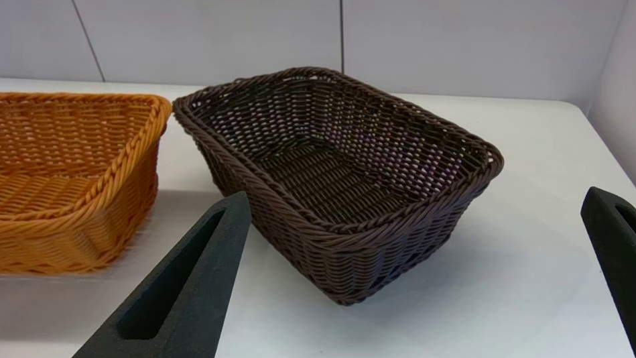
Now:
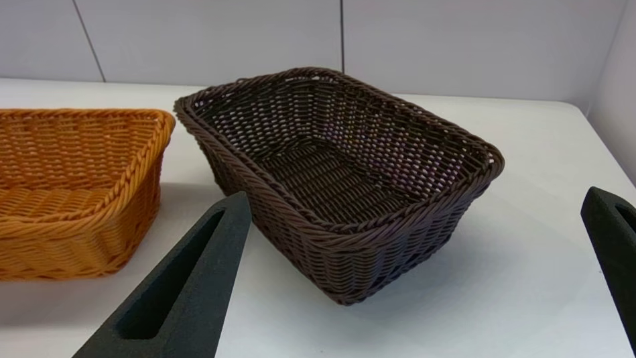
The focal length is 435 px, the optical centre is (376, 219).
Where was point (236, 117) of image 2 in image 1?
[234, 117]
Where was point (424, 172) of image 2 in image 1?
[423, 172]
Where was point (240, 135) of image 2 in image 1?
[238, 135]
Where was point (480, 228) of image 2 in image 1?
[480, 227]
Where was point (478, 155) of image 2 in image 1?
[477, 154]
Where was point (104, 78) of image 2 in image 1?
[103, 78]
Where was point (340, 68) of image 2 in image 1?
[339, 67]
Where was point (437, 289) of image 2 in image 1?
[437, 289]
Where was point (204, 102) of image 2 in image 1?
[202, 103]
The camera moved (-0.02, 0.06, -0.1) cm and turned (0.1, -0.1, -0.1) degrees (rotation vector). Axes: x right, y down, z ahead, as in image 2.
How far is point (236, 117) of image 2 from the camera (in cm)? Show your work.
Same point in image 1: (234, 117)
Lens distortion: small
Without the rotation = (234, 117) rotated by (-0.1, 0.1, 0.1) degrees = (235, 118)
Shift in x = 235 - 236 = -1 px, too small to triangulate
Depth ~ 51.2 cm
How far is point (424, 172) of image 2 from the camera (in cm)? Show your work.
Same point in image 1: (423, 172)
Lens distortion: small
Without the rotation = (423, 172) rotated by (-0.1, 0.1, 0.1) degrees = (424, 173)
Shift in y = 173 - 172 = 1 px, too small to triangulate
Depth ~ 45.5 cm
